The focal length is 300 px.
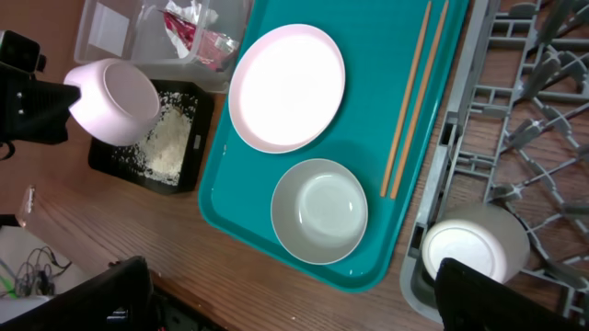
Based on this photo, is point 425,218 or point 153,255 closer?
point 425,218

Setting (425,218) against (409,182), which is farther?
(409,182)

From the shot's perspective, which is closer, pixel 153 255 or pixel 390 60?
pixel 390 60

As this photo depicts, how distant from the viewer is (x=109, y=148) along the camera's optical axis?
61.6cm

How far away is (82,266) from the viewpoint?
627 mm

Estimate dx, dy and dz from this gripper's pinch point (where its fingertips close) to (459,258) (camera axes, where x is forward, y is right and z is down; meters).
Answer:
(0.125, 0.125, 0.035)

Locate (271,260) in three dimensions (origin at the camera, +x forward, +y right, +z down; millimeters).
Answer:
(417, -29, 135)

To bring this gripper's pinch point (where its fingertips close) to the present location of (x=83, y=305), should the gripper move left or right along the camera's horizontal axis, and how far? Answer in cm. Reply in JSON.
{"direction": "left", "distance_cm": 4.6}

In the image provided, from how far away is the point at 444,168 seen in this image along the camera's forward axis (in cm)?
24.6

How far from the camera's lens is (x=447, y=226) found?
22.7cm

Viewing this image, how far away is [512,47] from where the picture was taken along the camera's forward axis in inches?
12.13

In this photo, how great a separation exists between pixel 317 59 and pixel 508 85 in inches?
8.81

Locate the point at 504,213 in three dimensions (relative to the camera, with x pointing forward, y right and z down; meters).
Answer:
(0.261, 0.188, 0.044)

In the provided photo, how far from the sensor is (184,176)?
1.556 ft

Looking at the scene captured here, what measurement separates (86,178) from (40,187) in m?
0.205

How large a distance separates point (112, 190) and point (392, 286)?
55.9cm

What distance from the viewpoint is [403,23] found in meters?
0.367

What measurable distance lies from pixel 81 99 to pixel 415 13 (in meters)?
0.411

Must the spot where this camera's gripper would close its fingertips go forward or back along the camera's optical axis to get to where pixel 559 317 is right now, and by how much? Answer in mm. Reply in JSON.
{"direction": "back", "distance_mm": 35}

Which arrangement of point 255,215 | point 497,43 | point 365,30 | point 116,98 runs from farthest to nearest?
point 255,215 > point 365,30 > point 116,98 > point 497,43

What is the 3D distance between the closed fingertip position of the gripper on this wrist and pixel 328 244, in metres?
0.289

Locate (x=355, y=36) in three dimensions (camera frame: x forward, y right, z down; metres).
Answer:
(0.396, 0.085, -0.170)

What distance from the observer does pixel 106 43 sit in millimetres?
578

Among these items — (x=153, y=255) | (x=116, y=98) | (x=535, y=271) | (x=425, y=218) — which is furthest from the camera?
(x=153, y=255)

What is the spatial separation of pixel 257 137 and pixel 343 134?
13.0 cm

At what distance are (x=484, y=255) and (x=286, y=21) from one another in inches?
15.69

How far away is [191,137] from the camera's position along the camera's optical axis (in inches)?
18.64
